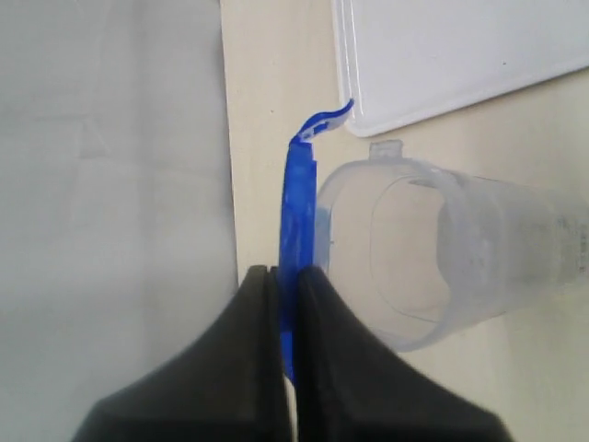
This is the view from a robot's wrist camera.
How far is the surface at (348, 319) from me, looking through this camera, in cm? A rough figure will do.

9

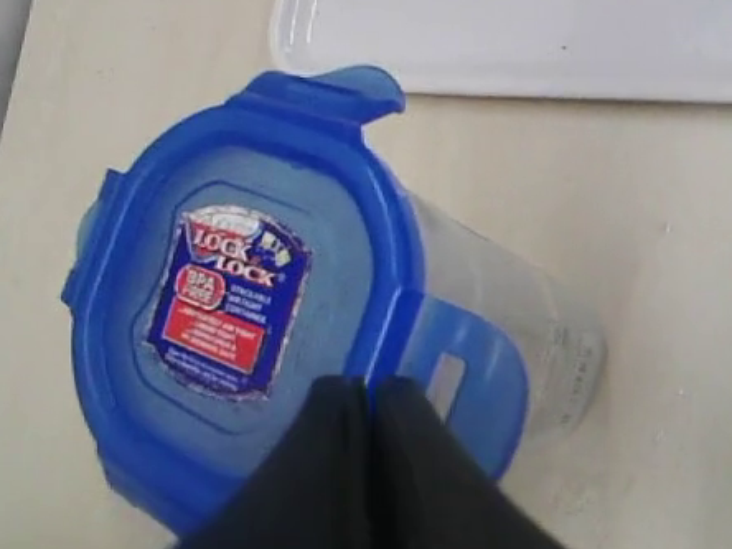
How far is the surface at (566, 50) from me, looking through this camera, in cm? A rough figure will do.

31

